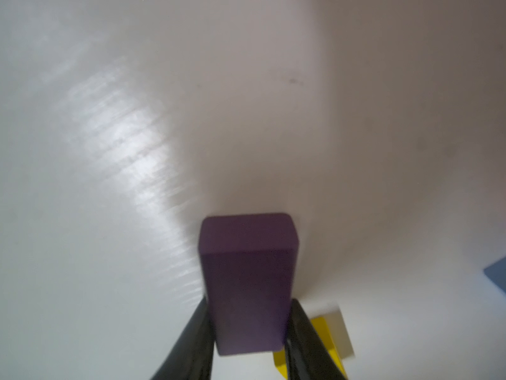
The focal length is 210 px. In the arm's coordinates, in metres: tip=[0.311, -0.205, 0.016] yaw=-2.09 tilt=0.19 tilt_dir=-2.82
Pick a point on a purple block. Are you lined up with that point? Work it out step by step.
Purple block: at (248, 282)
Spot straight below the gripper: (250, 309)
Offset right in the image ~ -0.002 m
Offset up in the image ~ 0.033 m
Image right, in the arm's axes = (cos(yaw), sin(yaw)) = (cos(-2.09), sin(-2.09)) = (-0.496, -0.868)
Image up, in the arm's axes = (-sin(yaw), cos(yaw)) = (0.868, -0.496)
Move = offset right * image right + offset up * image up = -0.002 * (-0.496, -0.868) + 0.033 * (0.868, -0.496) = (0.030, -0.015) m
Target = tip + move = (0.311, -0.205) + (0.030, -0.015) = (0.341, -0.220) m
Length of the move = sqrt(0.030**2 + (-0.015)**2) = 0.034 m
Lined up (within 0.02 m)? 0.034 >= 0.02, so no
